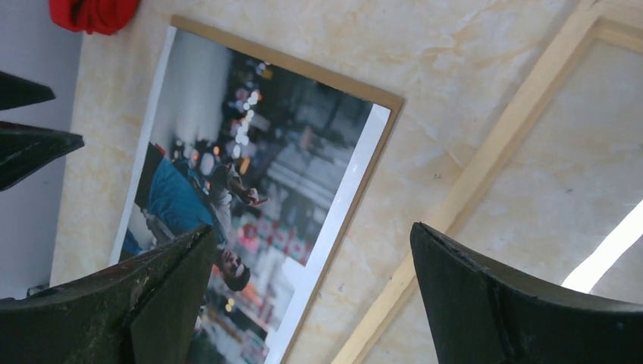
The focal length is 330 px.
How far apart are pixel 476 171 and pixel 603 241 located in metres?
0.090

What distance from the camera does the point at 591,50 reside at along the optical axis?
0.694ft

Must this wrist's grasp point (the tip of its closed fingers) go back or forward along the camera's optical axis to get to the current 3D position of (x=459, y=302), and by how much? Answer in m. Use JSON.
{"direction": "back", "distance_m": 0.049}

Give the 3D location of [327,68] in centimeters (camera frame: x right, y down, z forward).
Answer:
(0.5, -10.6, 30.2)

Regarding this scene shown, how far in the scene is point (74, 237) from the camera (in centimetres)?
52.4

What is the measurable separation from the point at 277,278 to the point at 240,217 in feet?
0.251

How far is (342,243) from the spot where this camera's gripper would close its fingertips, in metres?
0.160

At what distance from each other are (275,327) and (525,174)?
0.893ft

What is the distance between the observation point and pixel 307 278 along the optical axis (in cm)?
32.0

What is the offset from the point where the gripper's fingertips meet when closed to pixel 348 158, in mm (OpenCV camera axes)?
(28, -43, 144)

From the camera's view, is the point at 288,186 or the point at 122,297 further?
the point at 288,186

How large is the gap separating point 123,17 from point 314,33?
27.6 cm

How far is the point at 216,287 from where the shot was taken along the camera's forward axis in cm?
37.7

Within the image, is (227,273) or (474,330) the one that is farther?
(227,273)

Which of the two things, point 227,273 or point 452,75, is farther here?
point 227,273

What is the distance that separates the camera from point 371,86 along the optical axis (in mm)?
282

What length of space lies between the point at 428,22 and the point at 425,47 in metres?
0.019

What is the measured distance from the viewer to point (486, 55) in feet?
0.791

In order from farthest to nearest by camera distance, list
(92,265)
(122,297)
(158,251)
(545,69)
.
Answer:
(92,265)
(545,69)
(158,251)
(122,297)

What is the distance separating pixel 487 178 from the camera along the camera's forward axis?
9.60 inches

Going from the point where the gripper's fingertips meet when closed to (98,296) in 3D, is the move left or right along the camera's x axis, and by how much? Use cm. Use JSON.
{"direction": "left", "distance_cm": 4.4}

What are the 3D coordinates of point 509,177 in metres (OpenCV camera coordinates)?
(0.137, -0.005, 0.238)

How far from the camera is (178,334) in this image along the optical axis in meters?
0.109

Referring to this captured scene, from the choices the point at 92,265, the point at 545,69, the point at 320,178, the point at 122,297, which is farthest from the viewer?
the point at 92,265

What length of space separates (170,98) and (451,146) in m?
0.328

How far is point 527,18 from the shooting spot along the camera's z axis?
0.747 ft

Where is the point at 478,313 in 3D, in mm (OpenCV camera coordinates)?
(42, 35, 88)
